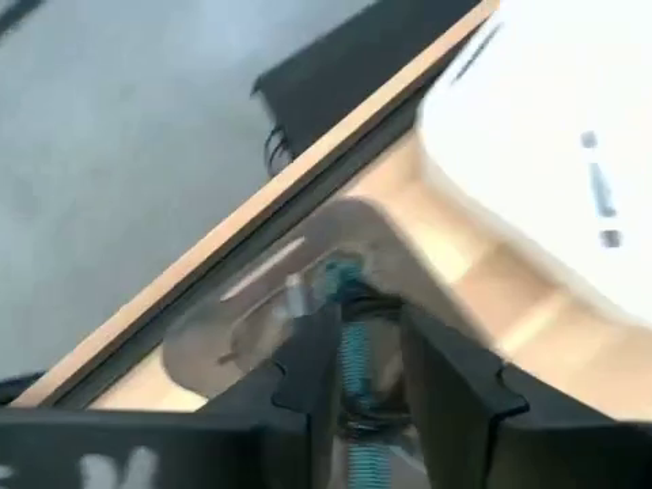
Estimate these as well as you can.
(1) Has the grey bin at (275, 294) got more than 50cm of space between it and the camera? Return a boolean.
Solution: false
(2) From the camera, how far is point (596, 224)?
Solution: ~25cm
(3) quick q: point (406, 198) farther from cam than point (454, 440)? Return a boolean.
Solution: true
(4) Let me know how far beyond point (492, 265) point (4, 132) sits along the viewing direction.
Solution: ~75cm
